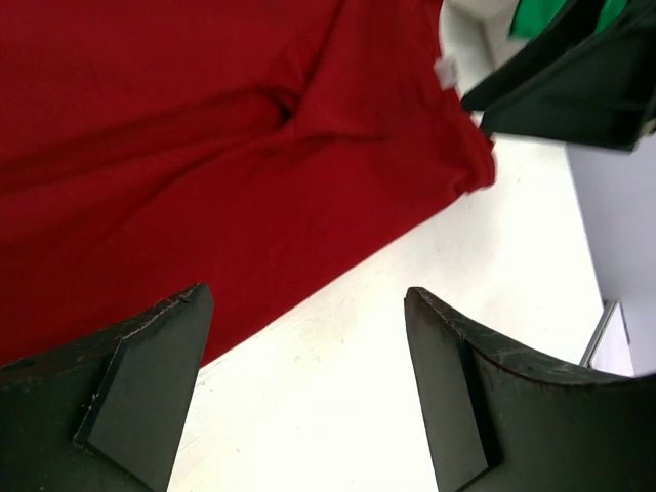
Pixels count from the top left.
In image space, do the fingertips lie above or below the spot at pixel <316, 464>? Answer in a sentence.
In the picture, the fingertips are above the spot at pixel <316, 464>.

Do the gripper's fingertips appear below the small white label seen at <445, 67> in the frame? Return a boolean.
True.

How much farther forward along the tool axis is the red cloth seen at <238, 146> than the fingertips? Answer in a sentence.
The forward distance from the fingertips along the gripper's pointing direction to the red cloth seen at <238, 146> is 11.6 centimeters.

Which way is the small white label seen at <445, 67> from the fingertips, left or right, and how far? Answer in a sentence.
Measured left/right from the fingertips, the small white label seen at <445, 67> sits 12.7 centimeters right.

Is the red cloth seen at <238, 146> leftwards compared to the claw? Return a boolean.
true

